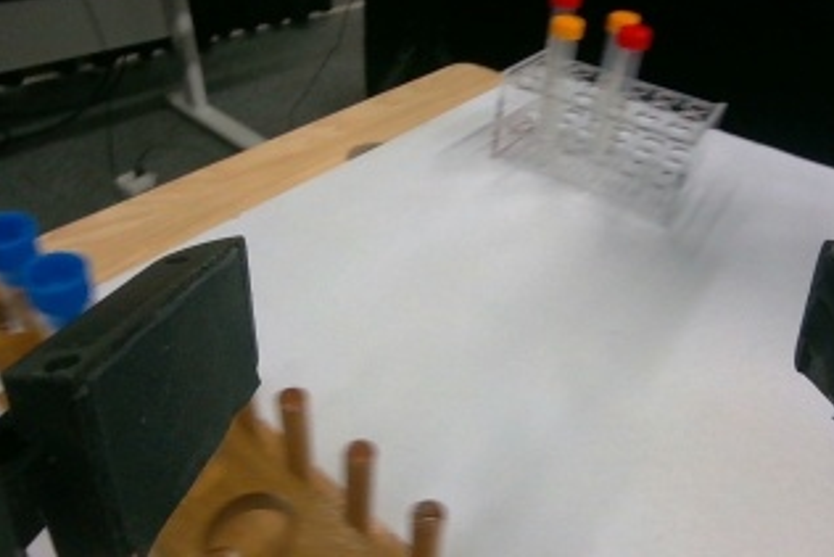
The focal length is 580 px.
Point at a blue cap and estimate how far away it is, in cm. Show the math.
Position in the image: (1, 233)
Edges: (0, 212), (0, 270)
Apparent size = 270 − 212 = 58 px
Actual size ≈ 1.8 cm
Depth = focal length × actual size ÷ apparent size = 580 × 1.8 ÷ 58 = 18.0 cm
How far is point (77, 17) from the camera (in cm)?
141.8
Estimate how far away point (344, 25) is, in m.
2.528
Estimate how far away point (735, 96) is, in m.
0.979
